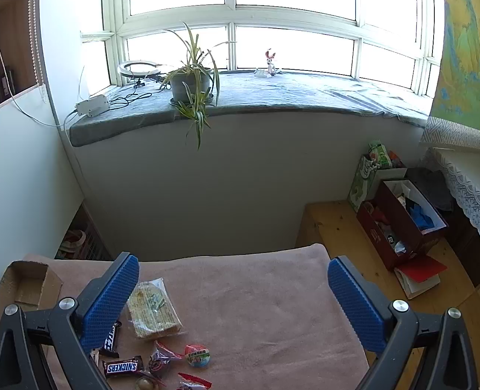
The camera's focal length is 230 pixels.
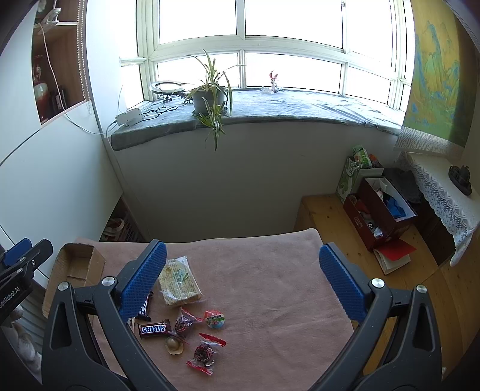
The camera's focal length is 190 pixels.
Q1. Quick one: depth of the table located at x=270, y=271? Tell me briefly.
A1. 38.9 cm.

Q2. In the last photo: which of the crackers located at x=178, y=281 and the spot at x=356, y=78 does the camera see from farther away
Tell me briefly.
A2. It would be the spot at x=356, y=78.

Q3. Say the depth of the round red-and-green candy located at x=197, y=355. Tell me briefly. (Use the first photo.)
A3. Approximately 29.6 cm.

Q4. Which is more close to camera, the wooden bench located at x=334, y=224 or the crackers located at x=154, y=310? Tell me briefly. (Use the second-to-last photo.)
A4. It's the crackers.

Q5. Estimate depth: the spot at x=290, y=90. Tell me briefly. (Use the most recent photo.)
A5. Depth: 124.6 cm.

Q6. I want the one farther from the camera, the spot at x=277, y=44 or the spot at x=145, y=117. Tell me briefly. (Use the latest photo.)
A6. Farther: the spot at x=277, y=44

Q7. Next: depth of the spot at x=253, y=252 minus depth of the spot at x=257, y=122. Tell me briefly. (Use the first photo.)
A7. By about 42.0 cm.

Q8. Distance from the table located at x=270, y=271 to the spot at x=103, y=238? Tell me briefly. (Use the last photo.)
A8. That's roughly 82.7 cm.

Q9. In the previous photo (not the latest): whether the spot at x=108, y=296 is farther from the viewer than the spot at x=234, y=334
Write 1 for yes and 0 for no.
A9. 0

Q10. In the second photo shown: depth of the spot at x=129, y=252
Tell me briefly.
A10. About 42.6 cm from the camera.

